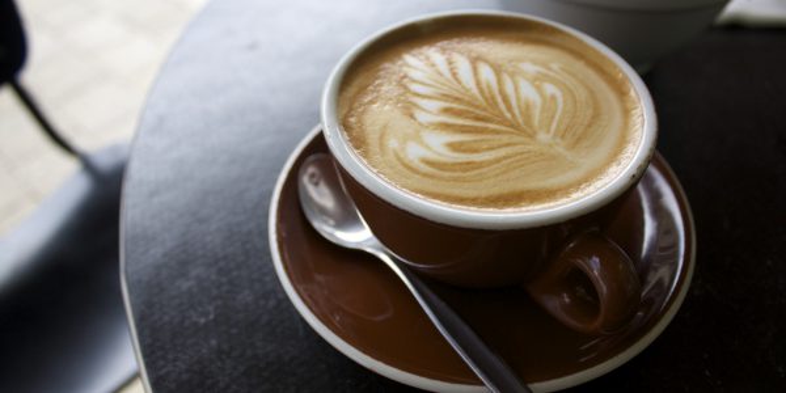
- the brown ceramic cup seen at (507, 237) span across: 11 centimetres.
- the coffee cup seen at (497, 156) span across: 10 centimetres.
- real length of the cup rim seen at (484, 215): 10 centimetres.
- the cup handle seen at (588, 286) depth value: 28 centimetres.
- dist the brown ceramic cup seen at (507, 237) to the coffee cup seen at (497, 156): 4 centimetres.
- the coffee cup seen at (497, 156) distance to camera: 29 centimetres.
